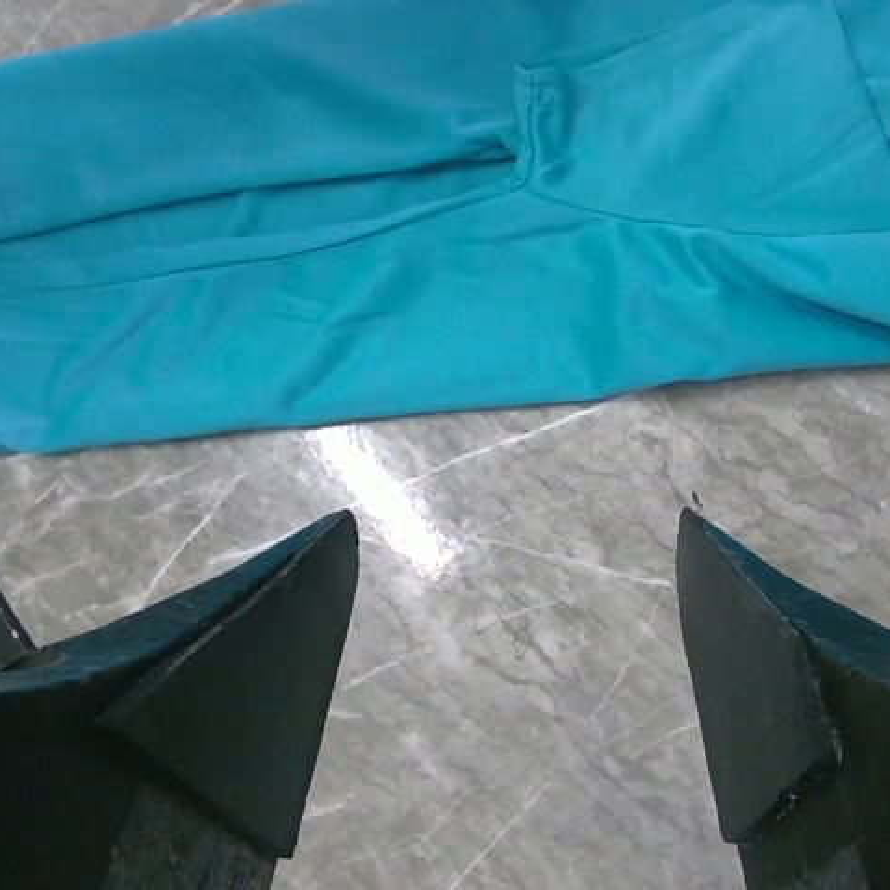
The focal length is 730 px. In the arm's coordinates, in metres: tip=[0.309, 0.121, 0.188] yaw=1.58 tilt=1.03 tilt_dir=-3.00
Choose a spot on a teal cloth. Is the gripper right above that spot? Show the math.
Teal cloth: at (299, 214)
Going straight down, the gripper lands at: (614, 539)
Error right in the image ≈ -0.159 m
Error up in the image ≈ 0.162 m
Image right, in the arm's axes = (cos(yaw), sin(yaw)) = (cos(1.58), sin(1.58)) = (-0.009, 1.000)
Image up, in the arm's axes = (-sin(yaw), cos(yaw)) = (-1.000, -0.009)
Move = error right * image right + error up * image up = -0.159 * (-0.009, 1.000) + 0.162 * (-1.000, -0.009) = (-0.161, -0.160) m
Target = tip + move = (0.309, 0.121) + (-0.161, -0.160) = (0.148, -0.039) m
Distance to move = sqrt((-0.161)^2 + (-0.160)^2) = 0.227 m
Lined up (within 0.02 m)? 0.227 >= 0.02, so no
